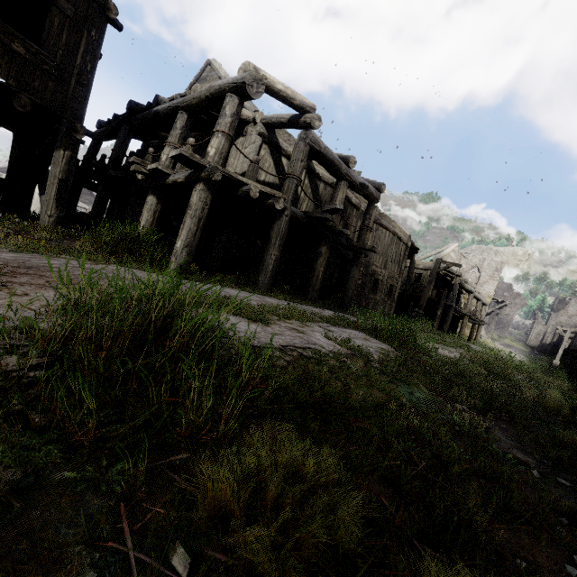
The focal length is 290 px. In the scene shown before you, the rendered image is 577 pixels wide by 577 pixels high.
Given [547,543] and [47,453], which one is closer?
[47,453]

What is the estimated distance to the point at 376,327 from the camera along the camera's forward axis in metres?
6.81

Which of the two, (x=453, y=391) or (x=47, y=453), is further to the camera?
(x=453, y=391)

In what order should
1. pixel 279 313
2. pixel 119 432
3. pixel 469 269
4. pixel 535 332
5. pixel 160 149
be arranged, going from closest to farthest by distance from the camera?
pixel 119 432
pixel 279 313
pixel 160 149
pixel 469 269
pixel 535 332

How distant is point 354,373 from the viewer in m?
3.10

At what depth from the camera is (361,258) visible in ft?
37.5

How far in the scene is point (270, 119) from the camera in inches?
363

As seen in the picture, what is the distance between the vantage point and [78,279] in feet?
11.1

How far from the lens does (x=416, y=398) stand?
341 cm

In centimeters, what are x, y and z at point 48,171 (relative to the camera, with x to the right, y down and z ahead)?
(-720, -350, 865)

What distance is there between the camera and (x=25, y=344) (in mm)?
1731

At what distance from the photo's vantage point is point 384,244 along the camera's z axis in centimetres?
1752

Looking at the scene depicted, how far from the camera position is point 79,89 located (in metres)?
6.82

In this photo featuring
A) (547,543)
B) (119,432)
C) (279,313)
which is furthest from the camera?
(279,313)

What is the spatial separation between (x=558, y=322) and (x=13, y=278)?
72580 millimetres

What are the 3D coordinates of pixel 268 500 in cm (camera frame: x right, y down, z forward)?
(-10, 100, 136)

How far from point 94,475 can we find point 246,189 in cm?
632

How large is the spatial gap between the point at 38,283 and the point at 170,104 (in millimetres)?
7911

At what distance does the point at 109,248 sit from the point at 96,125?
11625mm

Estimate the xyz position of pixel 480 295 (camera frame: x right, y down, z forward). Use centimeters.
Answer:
(1974, 70, 2972)

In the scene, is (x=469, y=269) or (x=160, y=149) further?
(x=469, y=269)

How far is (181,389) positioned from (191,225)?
5113 mm

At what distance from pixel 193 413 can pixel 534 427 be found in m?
5.01
